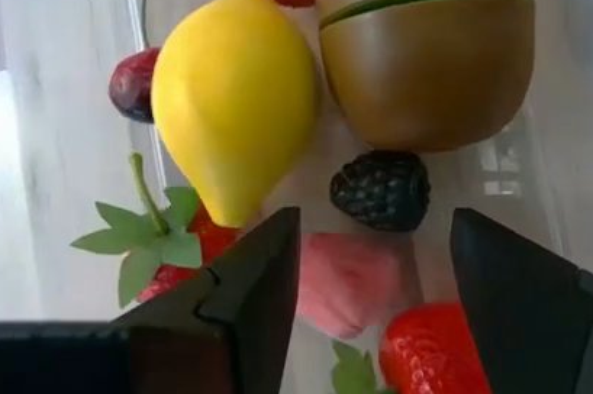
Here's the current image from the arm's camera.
Treating the image as a 2D array with row 0 at the bottom, is the blackberry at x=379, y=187 in a higher-numbered row than the strawberry at x=428, y=355? Answer: Yes.
Which way should the camera turn, right or left, for the strawberry at x=428, y=355 to still be visible after whatever is at the centre of the current view has left the frame? Answer: Right.
